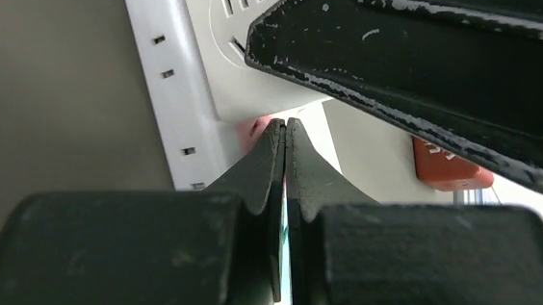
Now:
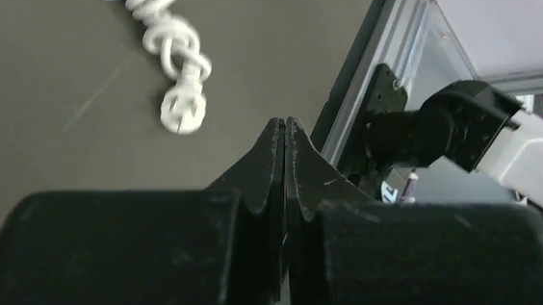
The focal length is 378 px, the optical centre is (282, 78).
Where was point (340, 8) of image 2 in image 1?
hidden
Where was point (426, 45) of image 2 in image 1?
hidden
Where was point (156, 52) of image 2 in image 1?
out of view
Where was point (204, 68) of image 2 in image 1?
out of view
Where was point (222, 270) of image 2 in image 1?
on the gripper
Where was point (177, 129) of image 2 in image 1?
out of view
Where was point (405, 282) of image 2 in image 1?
on the gripper
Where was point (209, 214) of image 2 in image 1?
on the gripper
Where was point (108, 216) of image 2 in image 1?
on the gripper
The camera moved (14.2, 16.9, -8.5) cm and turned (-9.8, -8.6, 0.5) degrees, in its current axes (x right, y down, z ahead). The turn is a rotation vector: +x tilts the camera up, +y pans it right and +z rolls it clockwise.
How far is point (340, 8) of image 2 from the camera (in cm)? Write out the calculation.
Match in image 1: hidden, so can't triangulate
Depth ≈ 44.8 cm
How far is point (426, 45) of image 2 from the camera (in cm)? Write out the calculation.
Match in image 1: hidden, so can't triangulate
Depth ≈ 58.2 cm
